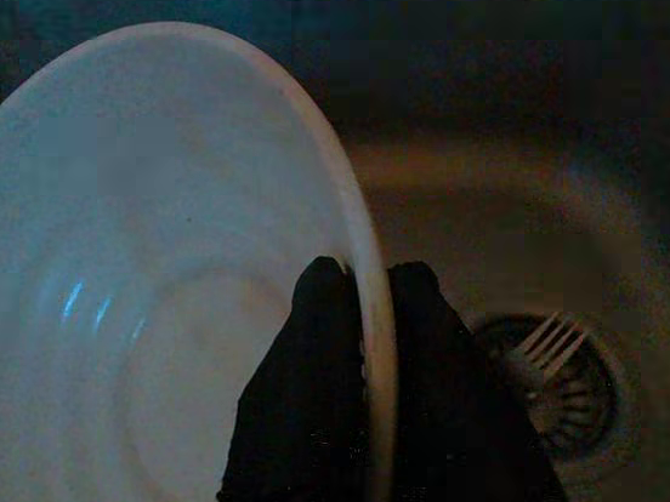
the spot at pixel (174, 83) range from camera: 11.5 centimetres
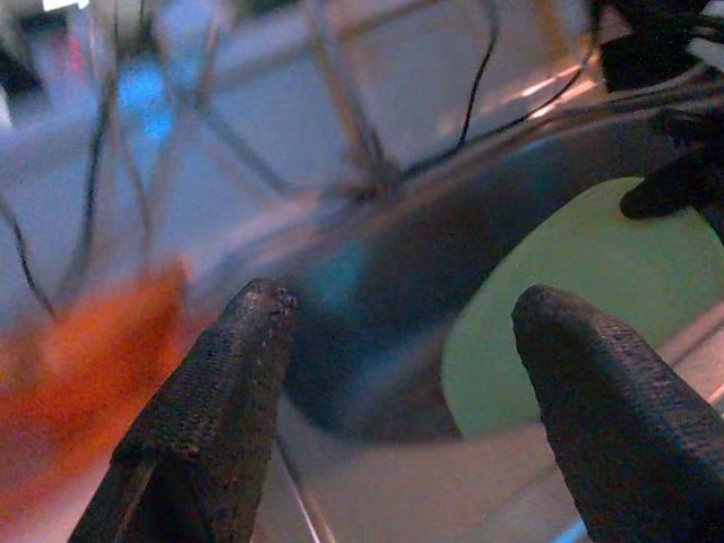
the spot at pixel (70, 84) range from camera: 45.6 centimetres
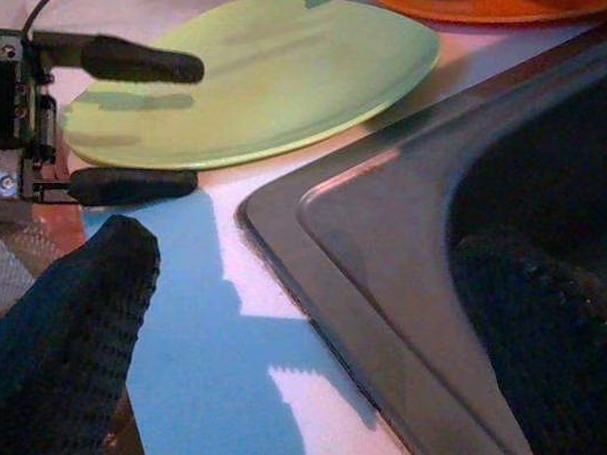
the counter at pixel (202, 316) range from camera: 17.6 centimetres
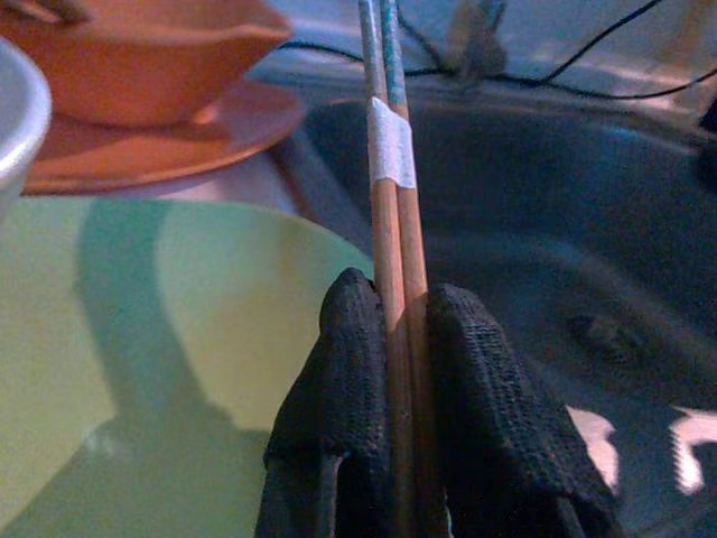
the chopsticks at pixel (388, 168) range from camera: 11.4 centimetres
